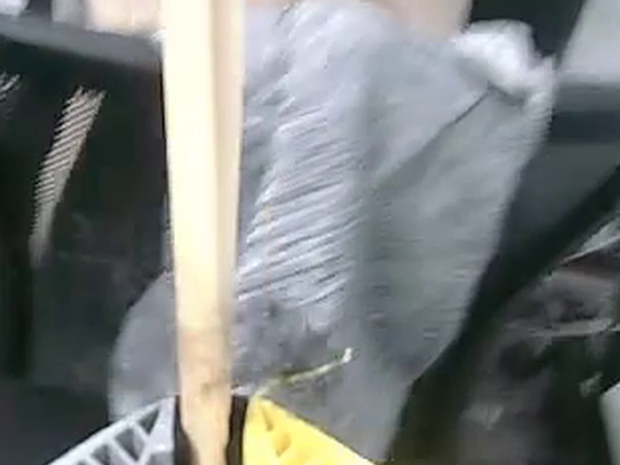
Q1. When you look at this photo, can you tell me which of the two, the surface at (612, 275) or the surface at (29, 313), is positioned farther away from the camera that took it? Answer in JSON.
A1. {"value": "surface at (612, 275)"}

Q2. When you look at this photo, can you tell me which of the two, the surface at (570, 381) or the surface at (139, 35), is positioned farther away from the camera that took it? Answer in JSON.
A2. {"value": "surface at (570, 381)"}

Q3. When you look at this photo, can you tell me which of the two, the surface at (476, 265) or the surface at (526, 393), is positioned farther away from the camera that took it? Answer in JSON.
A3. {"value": "surface at (526, 393)"}

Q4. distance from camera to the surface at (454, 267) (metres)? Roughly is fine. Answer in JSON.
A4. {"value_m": 0.49}

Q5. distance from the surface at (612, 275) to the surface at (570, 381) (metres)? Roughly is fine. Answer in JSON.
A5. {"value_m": 0.25}

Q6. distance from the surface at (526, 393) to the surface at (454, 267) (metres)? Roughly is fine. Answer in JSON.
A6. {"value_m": 1.04}

